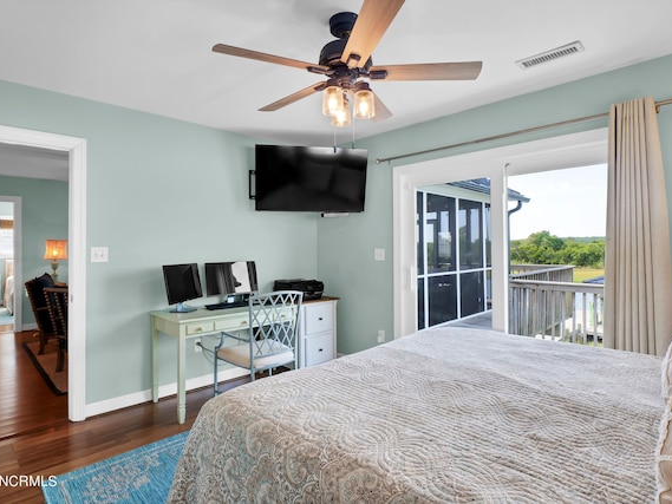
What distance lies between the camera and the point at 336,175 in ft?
12.3

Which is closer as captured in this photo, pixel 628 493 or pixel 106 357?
pixel 628 493

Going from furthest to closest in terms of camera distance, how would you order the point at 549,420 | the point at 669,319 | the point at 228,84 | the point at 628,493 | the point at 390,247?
the point at 390,247 → the point at 228,84 → the point at 669,319 → the point at 549,420 → the point at 628,493

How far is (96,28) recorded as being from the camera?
6.60ft

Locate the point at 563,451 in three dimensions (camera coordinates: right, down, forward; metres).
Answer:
(0.56, 0.49, 1.00)

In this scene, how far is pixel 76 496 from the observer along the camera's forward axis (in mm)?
2007

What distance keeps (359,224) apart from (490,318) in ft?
5.03

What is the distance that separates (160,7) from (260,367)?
7.61ft

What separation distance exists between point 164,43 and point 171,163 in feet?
4.53

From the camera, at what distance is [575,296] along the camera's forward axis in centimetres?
356

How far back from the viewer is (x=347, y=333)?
4.21 m

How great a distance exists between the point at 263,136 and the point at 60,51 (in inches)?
76.5

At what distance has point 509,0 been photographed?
1.83m

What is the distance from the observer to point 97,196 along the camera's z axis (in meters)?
2.99

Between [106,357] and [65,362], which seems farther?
[65,362]

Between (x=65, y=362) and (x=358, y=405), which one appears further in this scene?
(x=65, y=362)

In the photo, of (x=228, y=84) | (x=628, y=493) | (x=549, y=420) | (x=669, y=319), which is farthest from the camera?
(x=228, y=84)

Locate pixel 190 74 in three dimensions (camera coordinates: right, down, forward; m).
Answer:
(-0.94, -1.14, 2.55)

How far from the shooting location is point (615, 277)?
2.45m

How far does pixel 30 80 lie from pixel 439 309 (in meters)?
3.80

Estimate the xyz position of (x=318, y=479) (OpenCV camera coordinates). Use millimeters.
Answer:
(-45, 569, 994)

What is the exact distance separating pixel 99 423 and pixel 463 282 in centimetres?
334

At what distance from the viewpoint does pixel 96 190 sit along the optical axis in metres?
2.98
